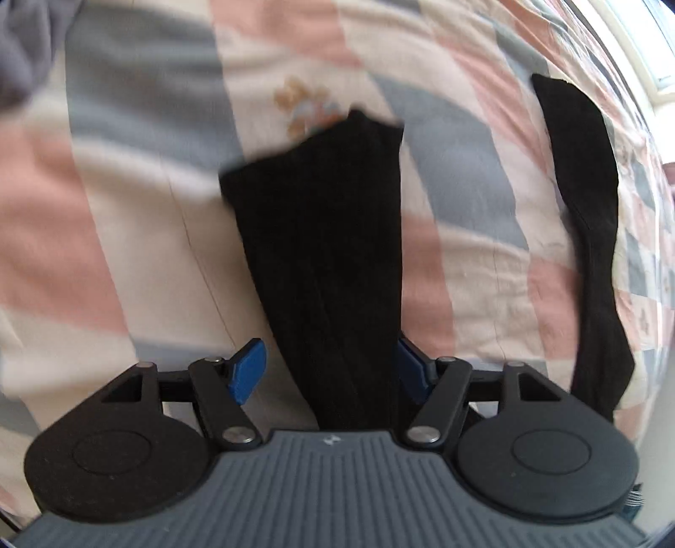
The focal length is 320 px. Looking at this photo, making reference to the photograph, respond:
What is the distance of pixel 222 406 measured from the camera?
7.2 cm

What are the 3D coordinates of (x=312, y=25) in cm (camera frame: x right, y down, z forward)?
(-1.5, -17.9, 17.7)

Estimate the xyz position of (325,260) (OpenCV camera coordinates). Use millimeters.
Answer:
(-4, -6, 161)

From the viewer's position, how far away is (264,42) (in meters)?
0.164

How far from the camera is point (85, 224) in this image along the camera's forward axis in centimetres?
12.5

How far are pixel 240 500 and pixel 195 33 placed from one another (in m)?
0.227

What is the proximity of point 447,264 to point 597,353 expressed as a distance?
0.233 metres

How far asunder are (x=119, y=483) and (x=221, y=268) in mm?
124

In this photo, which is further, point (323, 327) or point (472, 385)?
point (323, 327)

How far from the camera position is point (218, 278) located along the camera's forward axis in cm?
15.4

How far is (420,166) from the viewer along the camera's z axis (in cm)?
19.8

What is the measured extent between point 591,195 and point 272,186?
0.323 m

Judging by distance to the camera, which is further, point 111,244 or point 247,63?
point 247,63

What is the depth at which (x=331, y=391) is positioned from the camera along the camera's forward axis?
0.154 metres

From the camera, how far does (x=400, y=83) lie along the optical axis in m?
0.197

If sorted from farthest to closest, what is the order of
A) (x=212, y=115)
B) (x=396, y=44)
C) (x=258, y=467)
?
(x=396, y=44) > (x=212, y=115) > (x=258, y=467)

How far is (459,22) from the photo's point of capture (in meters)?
0.231

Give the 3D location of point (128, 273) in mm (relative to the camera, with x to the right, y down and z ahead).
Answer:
(-104, 1, 136)

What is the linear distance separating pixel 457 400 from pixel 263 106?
17.7cm

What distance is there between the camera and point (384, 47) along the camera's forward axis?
0.196 m

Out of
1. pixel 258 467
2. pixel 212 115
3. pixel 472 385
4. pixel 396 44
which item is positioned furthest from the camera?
pixel 396 44

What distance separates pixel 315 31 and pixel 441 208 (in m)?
0.158

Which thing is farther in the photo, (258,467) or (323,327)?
(323,327)
